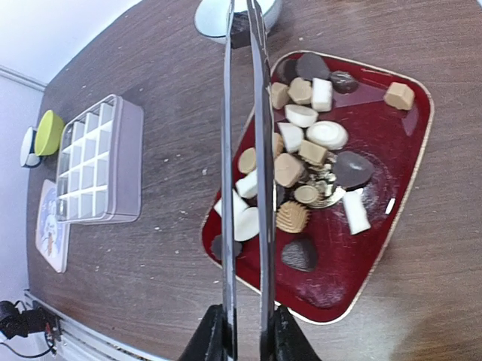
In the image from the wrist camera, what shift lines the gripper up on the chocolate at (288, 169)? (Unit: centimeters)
Move the gripper 3.6cm right and 0.5cm up.
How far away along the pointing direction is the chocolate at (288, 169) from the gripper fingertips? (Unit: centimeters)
Still 14.5cm.
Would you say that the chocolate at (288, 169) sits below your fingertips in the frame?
No.
